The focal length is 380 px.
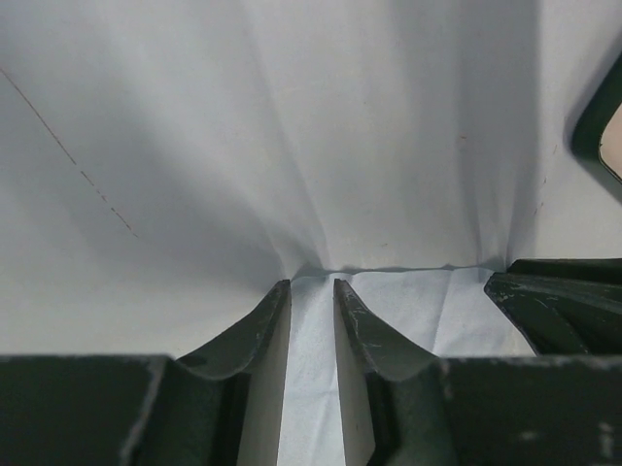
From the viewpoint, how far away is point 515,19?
14.6 centimetres

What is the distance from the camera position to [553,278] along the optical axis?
164 millimetres

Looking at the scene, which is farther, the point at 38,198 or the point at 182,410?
the point at 38,198

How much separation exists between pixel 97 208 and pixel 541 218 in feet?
0.645

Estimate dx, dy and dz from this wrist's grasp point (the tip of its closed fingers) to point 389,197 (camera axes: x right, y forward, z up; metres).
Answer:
(0.032, 0.003, 0.033)

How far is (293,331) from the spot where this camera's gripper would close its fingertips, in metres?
0.025

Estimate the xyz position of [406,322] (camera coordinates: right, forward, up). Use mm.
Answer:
(44, 181, -41)

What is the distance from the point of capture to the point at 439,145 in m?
0.153

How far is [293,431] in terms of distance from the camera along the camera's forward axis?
0.589ft

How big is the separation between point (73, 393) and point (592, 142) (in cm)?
21.9

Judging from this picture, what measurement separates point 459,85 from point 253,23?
0.269ft

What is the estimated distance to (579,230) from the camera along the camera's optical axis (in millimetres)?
205

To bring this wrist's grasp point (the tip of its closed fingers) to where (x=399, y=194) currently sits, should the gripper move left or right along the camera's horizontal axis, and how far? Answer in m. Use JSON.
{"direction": "right", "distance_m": 0.037}

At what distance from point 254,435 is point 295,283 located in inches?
3.49

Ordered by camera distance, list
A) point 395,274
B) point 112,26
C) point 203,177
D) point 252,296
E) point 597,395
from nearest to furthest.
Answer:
point 597,395 < point 112,26 < point 203,177 < point 252,296 < point 395,274

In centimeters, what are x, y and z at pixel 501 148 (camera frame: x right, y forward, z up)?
(8.2, 16.5, 3.9)

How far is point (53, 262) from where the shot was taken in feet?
0.382

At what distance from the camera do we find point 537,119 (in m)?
0.167

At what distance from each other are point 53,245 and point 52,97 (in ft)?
0.142

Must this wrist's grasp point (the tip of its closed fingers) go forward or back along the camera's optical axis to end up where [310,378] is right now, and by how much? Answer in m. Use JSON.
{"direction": "forward", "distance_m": 0.022}

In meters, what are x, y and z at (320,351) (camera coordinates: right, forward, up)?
(0.003, 0.168, -0.051)

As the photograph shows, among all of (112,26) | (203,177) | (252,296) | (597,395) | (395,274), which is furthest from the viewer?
(395,274)

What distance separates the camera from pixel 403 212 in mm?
158

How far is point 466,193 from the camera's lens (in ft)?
0.548

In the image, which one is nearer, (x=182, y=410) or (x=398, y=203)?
(x=182, y=410)

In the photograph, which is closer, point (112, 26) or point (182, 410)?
point (182, 410)

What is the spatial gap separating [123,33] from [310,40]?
0.055 m
